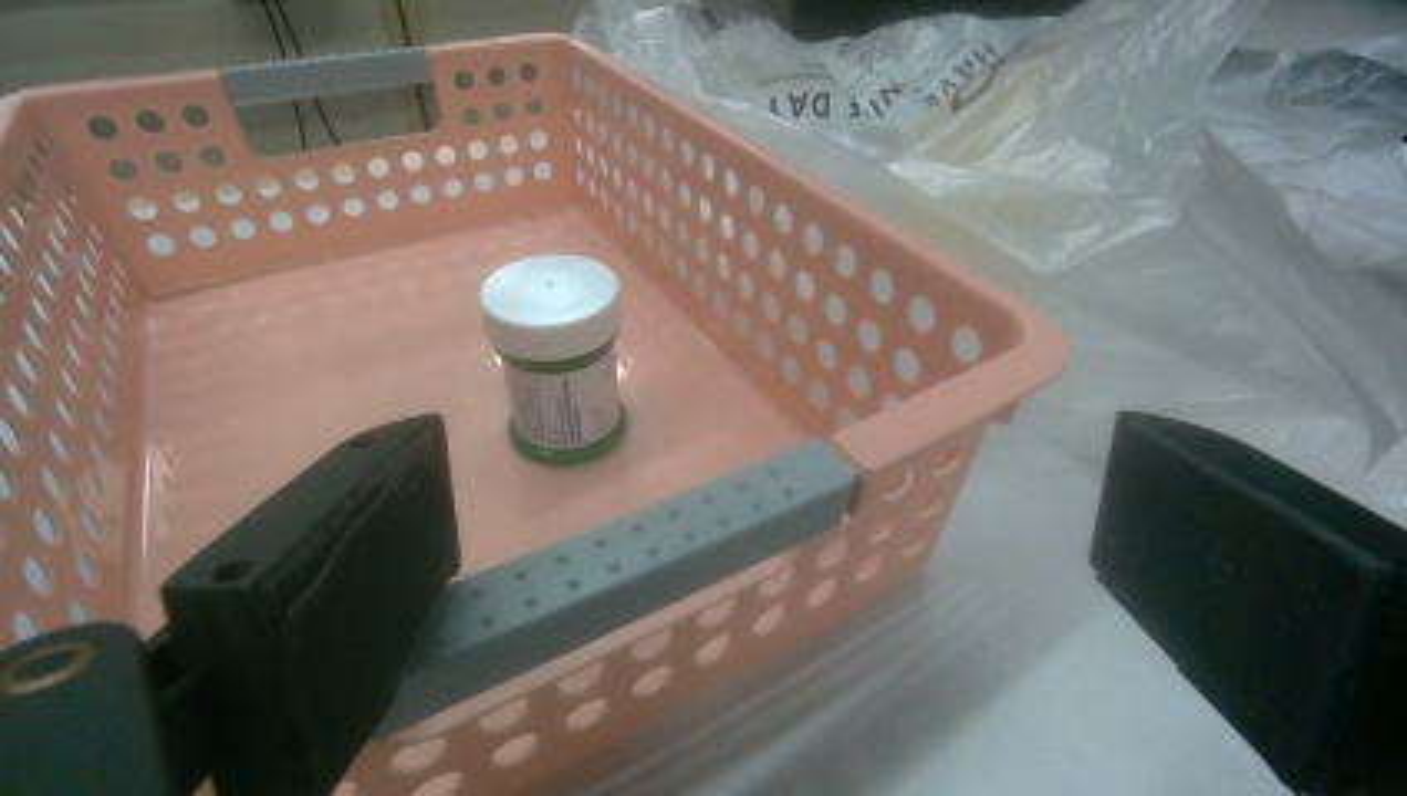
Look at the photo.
The longest measurement of the small white bottle is around 6.4 cm.
A gripper closing on the small white bottle needs an opening of about 3.3 cm.
Weighing the small white bottle against the basket for camera distance, the nearer is the small white bottle.
